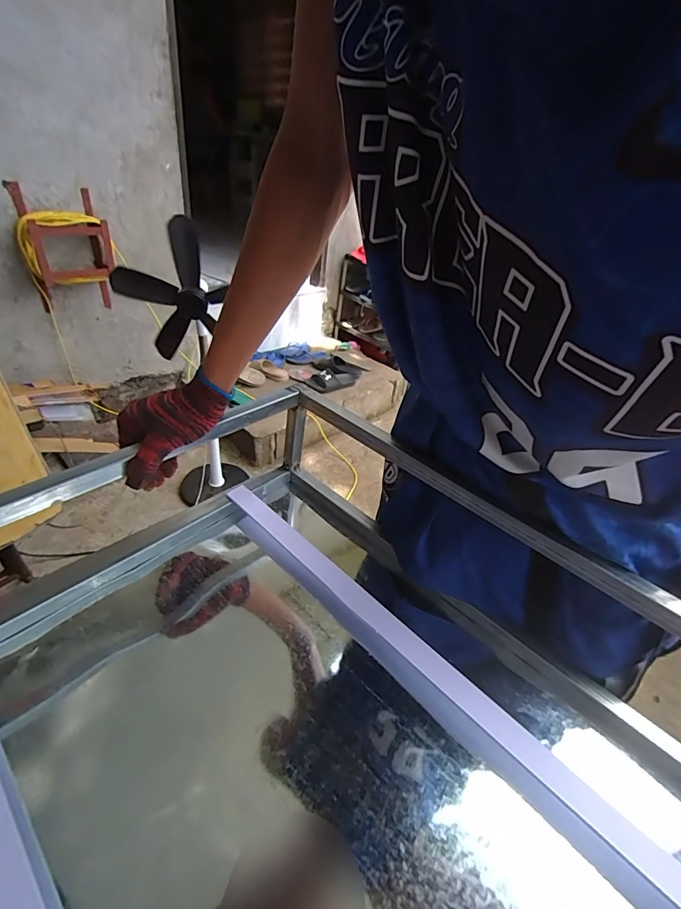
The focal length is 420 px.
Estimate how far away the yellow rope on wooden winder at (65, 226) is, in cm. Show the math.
Endpoints: (16, 181), (48, 312)
True size ≈ 48.4 cm
Size in pixels = √((48 − 16)² + (312 − 181)²) = 135 px
Depth = focal length × true size ÷ size in pixels = 420 × 48.4 ÷ 135 = 150.6 cm
